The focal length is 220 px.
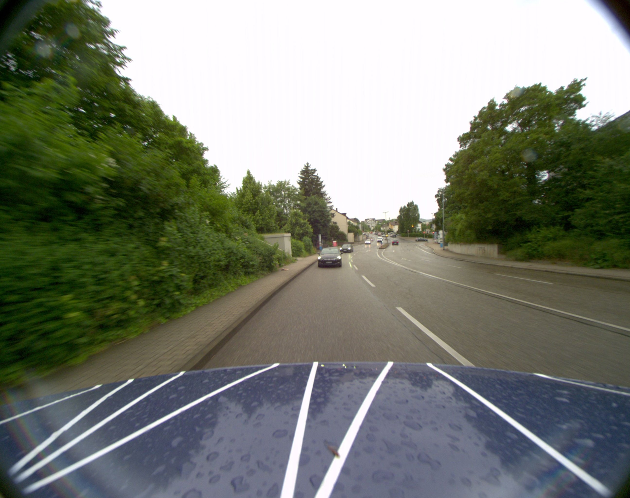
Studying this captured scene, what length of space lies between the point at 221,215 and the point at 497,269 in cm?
1670

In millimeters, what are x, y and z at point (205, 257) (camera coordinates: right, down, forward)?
(-3157, 176, 6318)

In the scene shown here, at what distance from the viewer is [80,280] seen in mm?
3047

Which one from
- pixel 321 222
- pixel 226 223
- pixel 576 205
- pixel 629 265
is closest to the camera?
pixel 226 223

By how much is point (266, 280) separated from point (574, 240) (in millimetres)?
17380

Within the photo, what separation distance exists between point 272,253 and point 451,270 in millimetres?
11344

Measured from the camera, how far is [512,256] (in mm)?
16383

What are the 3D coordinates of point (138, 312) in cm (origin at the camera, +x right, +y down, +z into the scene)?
(-312, 107, 389)

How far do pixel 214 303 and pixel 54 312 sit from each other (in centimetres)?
383

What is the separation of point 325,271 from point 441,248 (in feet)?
120

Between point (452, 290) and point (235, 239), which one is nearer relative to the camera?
point (452, 290)

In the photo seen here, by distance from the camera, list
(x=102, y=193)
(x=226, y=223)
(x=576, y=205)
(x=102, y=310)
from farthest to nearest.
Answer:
(x=576, y=205)
(x=226, y=223)
(x=102, y=193)
(x=102, y=310)

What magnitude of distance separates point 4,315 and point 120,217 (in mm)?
2388

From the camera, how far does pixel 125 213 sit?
4.44m

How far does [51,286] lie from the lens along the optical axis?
9.14 feet

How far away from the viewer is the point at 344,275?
1287 cm

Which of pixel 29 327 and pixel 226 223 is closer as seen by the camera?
pixel 29 327

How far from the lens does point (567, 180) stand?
13.8m

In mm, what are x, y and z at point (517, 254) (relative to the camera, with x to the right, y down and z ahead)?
(14553, 218, 16007)

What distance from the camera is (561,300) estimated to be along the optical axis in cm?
640

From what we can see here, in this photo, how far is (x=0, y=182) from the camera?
2730 millimetres

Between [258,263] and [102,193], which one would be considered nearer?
[102,193]

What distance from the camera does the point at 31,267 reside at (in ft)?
8.72
